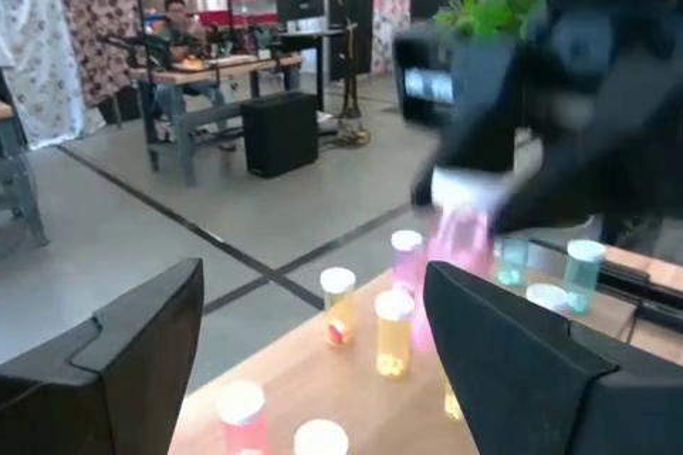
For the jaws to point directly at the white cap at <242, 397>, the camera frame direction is down.
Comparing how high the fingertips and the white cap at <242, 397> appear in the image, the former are higher.
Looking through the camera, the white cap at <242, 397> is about 259 millimetres away.
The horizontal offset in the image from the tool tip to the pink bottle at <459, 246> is 51 millimetres to the right.
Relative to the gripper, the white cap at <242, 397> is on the left.
